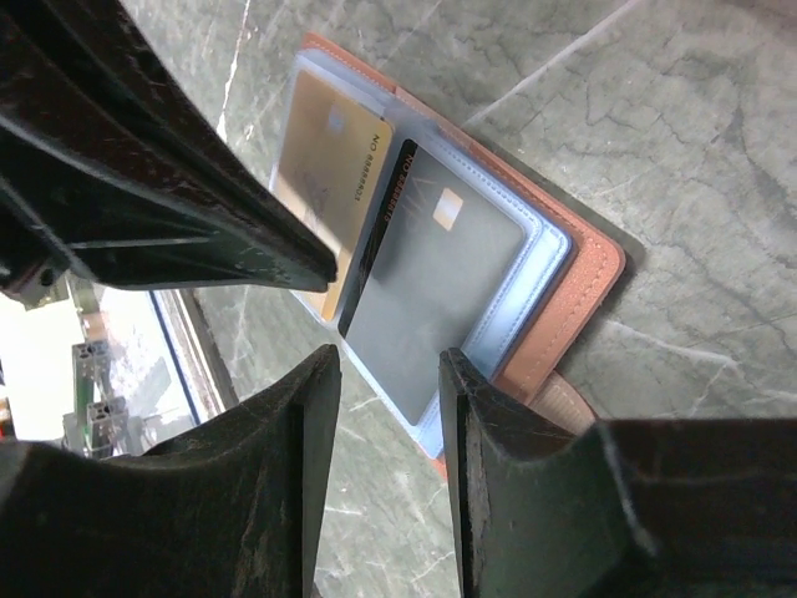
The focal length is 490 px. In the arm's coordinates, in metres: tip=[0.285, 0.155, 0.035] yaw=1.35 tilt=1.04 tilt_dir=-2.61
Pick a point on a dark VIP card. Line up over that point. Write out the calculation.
Dark VIP card: at (441, 249)
Where the gripper would land: (432, 341)
Gap right in the picture ≈ 0.002 m
Gap up in the picture ≈ 0.030 m
Picture right, in the arm's axes = (cos(yaw), sin(yaw)) = (cos(1.35), sin(1.35)) = (0.219, 0.976)
Picture up, in the arm's axes = (-sin(yaw), cos(yaw)) = (-0.976, 0.219)
Move = gap right × picture right + gap up × picture up = 0.002 × (0.219, 0.976) + 0.030 × (-0.976, 0.219) = (-0.029, 0.009) m
Goal = tip + move = (0.285, 0.155) + (-0.029, 0.009) = (0.256, 0.164) m
Distance to move = √((-0.029)² + 0.009²) = 0.030 m
Already lined up (within 0.02 m)? 0.030 ≥ 0.02, so no
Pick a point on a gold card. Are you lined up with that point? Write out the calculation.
Gold card: at (336, 143)
Where the gripper would land: (432, 341)
Gap right in the picture ≈ -0.047 m
Gap up in the picture ≈ 0.065 m
Picture right, in the arm's axes = (cos(yaw), sin(yaw)) = (cos(1.35), sin(1.35)) = (0.219, 0.976)
Picture up, in the arm's axes = (-sin(yaw), cos(yaw)) = (-0.976, 0.219)
Move = gap right × picture right + gap up × picture up = -0.047 × (0.219, 0.976) + 0.065 × (-0.976, 0.219) = (-0.074, -0.032) m
Goal = tip + move = (0.285, 0.155) + (-0.074, -0.032) = (0.211, 0.123) m
Distance to move = √((-0.074)² + (-0.032)²) = 0.081 m
Lined up (within 0.02 m)? 0.081 ≥ 0.02, so no
